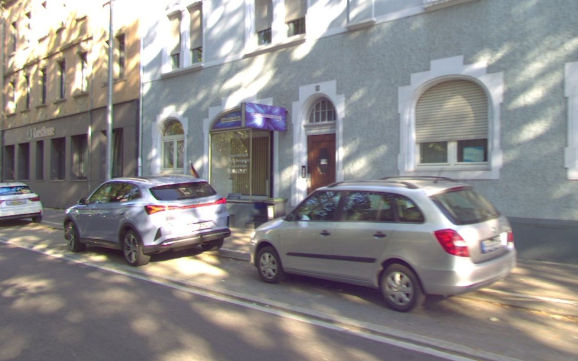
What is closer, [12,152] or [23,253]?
[23,253]

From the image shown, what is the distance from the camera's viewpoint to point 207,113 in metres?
15.8

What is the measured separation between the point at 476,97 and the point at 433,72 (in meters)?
1.01

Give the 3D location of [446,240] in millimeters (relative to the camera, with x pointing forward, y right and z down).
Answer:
(5300, 1710, 637)

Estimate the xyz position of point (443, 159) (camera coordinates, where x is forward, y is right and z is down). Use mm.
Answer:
(10499, 3339, -438)

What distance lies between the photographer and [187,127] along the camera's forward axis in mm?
16657

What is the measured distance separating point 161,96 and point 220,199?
29.9 ft

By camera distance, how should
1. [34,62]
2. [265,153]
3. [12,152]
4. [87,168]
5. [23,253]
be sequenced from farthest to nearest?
[12,152], [34,62], [87,168], [265,153], [23,253]

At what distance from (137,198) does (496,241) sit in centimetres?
656

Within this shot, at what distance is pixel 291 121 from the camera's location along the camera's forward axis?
43.0ft

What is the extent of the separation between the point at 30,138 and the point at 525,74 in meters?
26.2

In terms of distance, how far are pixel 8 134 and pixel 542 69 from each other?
99.6ft

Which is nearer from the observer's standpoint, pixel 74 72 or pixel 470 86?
pixel 470 86

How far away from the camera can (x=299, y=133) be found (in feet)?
42.4

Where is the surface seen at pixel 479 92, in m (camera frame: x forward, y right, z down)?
(9.46, 3.75, -1.68)

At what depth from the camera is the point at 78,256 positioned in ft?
36.1

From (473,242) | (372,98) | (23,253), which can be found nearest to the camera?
(473,242)

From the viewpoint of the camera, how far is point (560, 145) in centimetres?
814

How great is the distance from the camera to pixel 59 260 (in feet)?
35.0

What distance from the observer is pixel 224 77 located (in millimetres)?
15269

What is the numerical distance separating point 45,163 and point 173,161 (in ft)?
38.0

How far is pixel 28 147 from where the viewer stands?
2948 cm

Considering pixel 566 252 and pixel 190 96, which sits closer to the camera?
pixel 566 252
